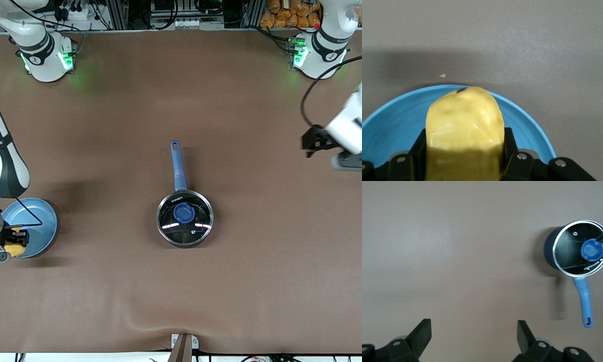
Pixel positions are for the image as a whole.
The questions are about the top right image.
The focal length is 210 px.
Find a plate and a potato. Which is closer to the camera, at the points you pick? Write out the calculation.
Plate: pixel (393, 126), depth ≈ 19.2 cm
Potato: pixel (465, 140), depth ≈ 12.3 cm
Comparison: 12.3 < 19.2
Closer to the camera: potato
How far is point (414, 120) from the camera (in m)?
0.194
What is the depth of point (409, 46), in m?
0.198
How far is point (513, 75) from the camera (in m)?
0.204
